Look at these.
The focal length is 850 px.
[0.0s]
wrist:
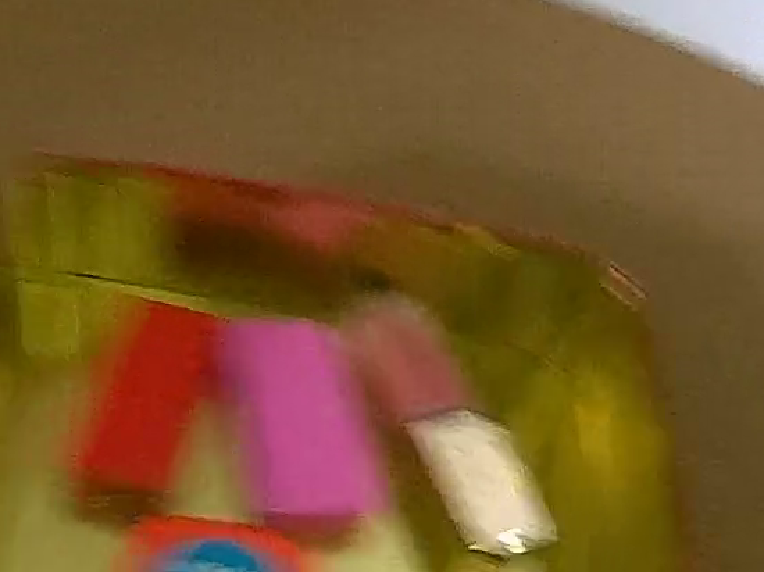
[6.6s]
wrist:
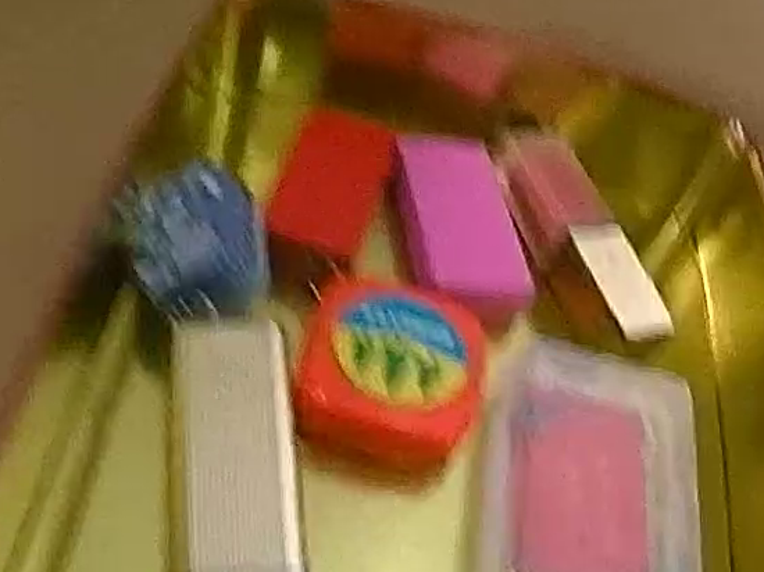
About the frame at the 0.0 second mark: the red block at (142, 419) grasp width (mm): 30
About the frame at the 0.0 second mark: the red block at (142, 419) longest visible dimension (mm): 66
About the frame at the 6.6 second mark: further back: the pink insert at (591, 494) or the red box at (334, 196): red box
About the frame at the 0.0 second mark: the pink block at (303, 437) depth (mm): 229
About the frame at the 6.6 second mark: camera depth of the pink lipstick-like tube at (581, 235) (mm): 247
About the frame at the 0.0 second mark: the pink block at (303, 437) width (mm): 36
